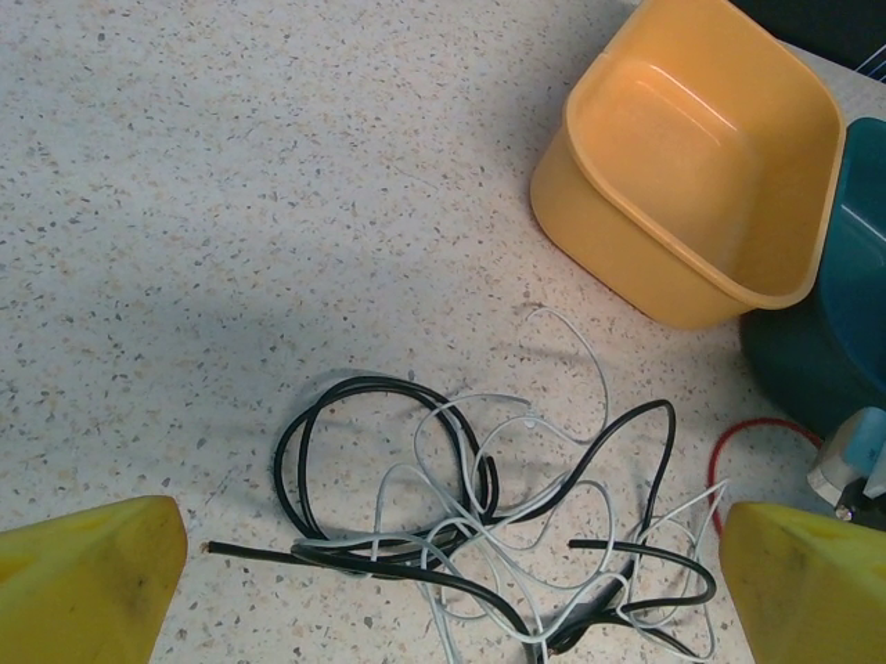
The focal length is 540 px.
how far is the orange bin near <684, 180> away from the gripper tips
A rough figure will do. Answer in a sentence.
Measured at the fingertips, my distance to the orange bin near <684, 180> is 37 centimeters.
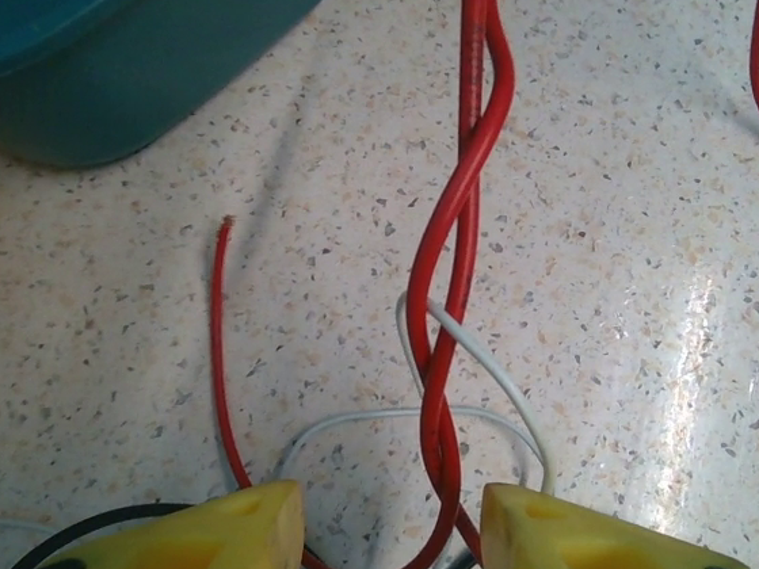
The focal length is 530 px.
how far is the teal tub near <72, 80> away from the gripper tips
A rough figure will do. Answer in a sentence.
Measured at the fingertips, my distance to the teal tub near <72, 80> is 12 centimeters.
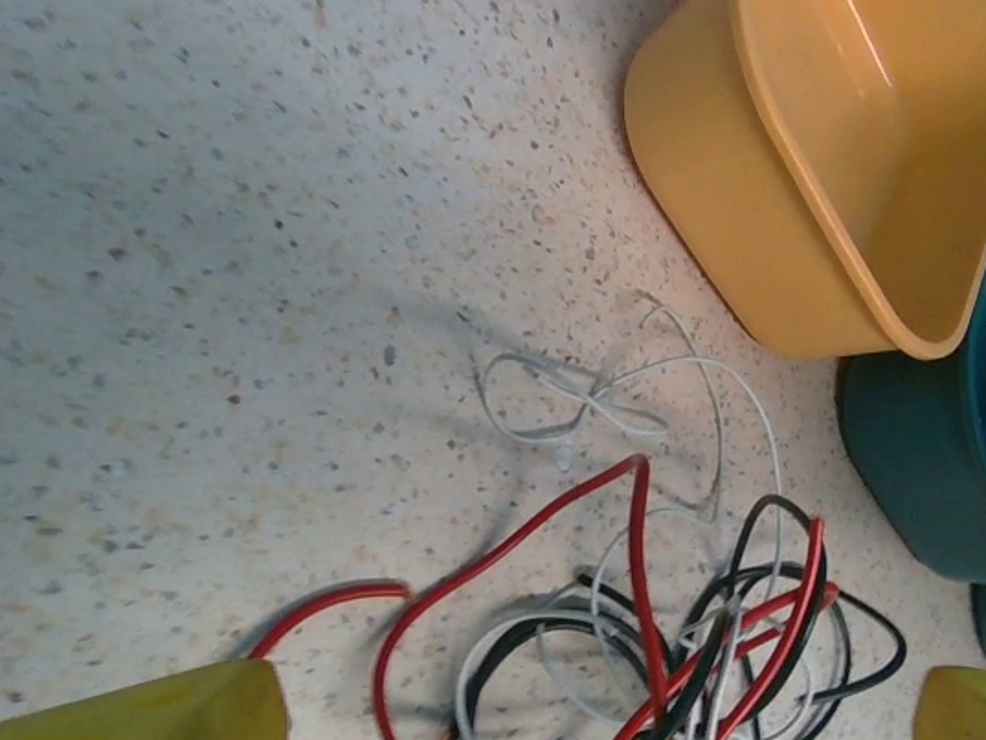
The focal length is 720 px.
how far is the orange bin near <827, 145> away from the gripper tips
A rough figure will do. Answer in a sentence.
Measured at the fingertips, my distance to the orange bin near <827, 145> is 33 centimeters.
